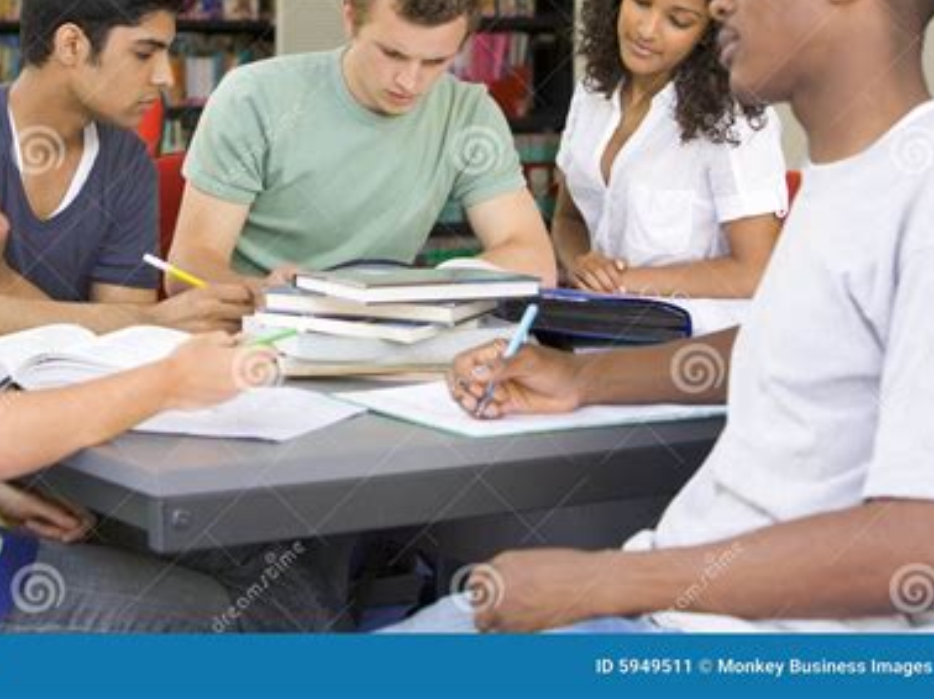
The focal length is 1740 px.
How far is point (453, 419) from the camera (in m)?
1.770
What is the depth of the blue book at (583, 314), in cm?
219.9
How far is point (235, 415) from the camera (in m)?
1.711
